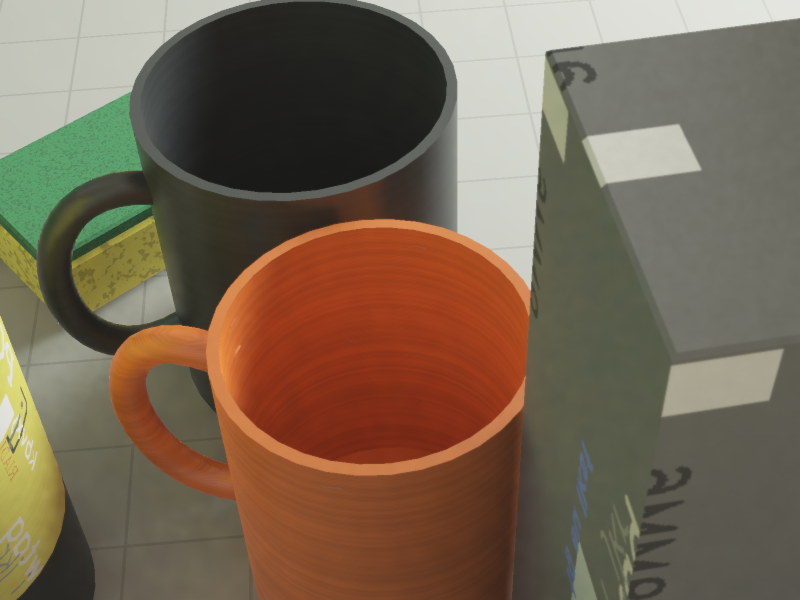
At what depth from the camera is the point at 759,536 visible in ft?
0.68

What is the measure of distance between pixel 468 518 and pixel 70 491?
0.501ft

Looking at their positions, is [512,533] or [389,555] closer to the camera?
[389,555]

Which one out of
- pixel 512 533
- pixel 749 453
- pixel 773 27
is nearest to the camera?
pixel 749 453

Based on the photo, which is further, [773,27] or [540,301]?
[540,301]

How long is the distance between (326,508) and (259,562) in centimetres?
5.5

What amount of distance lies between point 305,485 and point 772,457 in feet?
0.40

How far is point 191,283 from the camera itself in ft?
1.22

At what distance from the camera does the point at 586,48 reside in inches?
8.55

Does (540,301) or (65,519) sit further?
(65,519)

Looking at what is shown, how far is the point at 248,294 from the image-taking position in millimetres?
322

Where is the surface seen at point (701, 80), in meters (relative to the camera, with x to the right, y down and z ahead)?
(0.049, -0.036, 0.210)

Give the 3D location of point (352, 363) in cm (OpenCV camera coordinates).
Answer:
(-1.4, 1.8, 36.9)

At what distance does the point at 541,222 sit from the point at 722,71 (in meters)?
0.05

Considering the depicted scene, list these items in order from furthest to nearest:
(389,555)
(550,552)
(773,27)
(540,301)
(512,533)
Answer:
(512,533)
(389,555)
(550,552)
(540,301)
(773,27)

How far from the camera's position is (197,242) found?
0.35 m

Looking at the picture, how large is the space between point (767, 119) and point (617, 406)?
5.1 cm

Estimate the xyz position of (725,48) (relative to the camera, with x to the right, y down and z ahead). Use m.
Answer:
(0.055, -0.042, 0.216)

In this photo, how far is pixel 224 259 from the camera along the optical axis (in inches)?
13.82

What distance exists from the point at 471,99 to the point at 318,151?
0.11m

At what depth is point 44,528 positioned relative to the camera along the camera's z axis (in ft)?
1.08

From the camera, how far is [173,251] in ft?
1.21

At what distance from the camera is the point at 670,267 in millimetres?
182
